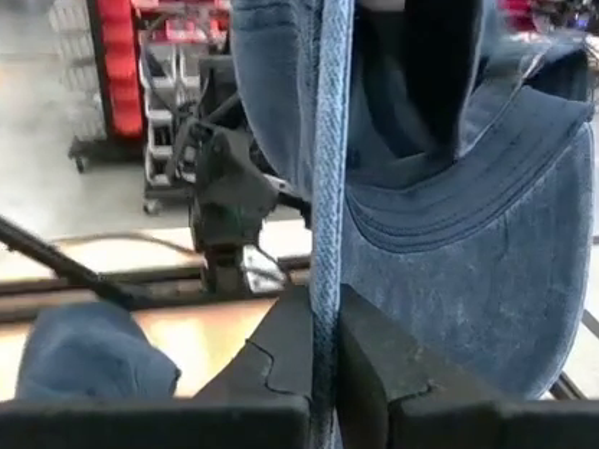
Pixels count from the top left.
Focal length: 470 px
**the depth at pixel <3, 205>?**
218 cm

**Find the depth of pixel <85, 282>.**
58 cm

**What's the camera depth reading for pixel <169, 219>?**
218 cm

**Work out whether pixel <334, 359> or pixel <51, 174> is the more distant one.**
pixel <51, 174>

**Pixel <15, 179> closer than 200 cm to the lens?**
no

